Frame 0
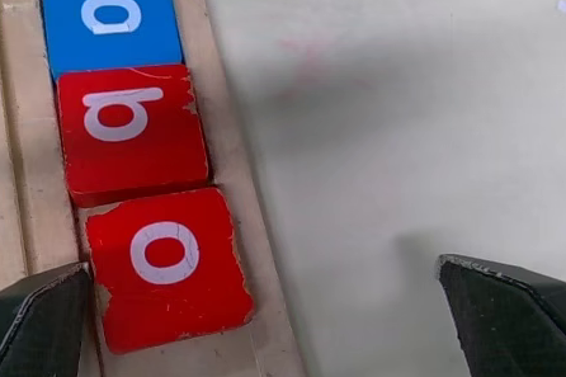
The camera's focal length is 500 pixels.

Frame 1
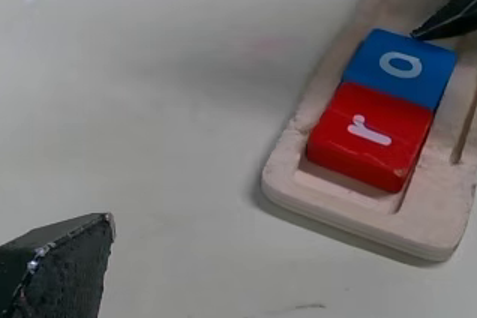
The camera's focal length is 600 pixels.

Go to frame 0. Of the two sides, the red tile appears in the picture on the left.
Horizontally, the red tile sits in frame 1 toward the right.
